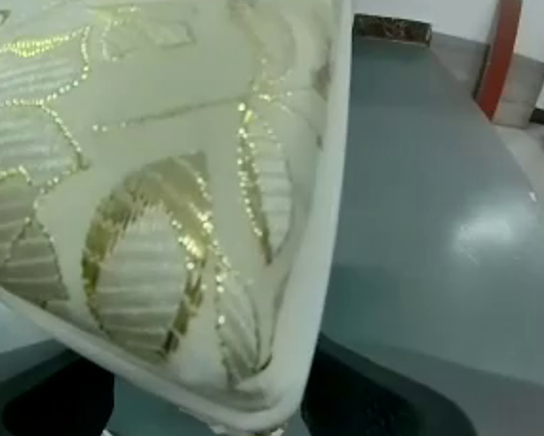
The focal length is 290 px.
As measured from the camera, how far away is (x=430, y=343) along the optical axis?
40.9 centimetres

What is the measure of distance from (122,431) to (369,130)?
76.0cm

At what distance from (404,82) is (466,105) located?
206 millimetres

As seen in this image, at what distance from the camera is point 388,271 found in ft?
1.55

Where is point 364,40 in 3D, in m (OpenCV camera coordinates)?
(0.372, -0.654, 0.980)

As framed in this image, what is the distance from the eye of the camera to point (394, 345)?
404 millimetres

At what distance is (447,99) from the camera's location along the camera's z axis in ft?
2.62

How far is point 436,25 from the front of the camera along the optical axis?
953mm

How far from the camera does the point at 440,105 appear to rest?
0.78 m

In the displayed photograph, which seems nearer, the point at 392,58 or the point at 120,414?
the point at 120,414

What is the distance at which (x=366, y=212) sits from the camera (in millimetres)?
536

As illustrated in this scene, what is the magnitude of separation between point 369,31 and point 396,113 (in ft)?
1.67

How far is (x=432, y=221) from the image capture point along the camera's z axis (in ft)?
1.76

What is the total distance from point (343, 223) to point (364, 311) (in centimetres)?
15.6

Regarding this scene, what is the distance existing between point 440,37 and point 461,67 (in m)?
0.17

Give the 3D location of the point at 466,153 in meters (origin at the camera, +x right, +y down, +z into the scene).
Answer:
(0.489, -0.150, 0.664)

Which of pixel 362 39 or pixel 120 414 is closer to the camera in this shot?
pixel 120 414

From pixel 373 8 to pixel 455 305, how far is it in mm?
1020

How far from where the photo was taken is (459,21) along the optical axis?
93.2 centimetres

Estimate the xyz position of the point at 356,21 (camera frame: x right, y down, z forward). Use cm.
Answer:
(34.7, -72.3, 95.6)
